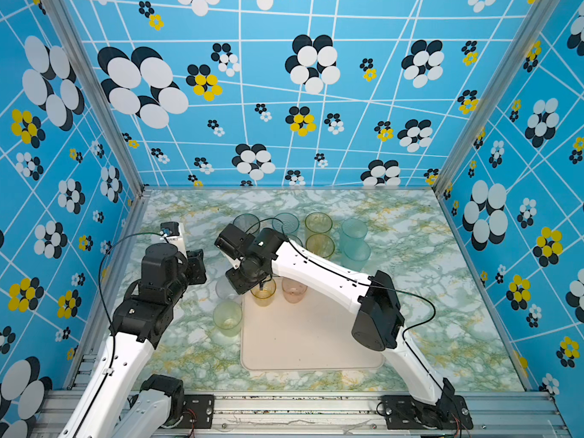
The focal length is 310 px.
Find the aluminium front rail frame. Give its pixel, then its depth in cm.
(247, 425), 73.9 cm
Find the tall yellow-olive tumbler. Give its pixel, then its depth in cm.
(317, 220), 97.6 cm
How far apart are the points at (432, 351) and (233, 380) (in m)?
0.538
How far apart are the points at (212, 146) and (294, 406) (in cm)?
83.4
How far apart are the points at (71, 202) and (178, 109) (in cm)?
42.5
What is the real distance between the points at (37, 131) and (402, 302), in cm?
106.5
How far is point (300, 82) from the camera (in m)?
0.951
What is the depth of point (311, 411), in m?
0.764
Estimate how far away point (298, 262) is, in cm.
58.5
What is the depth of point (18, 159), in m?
0.683
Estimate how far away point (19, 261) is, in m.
0.682
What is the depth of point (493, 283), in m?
0.969
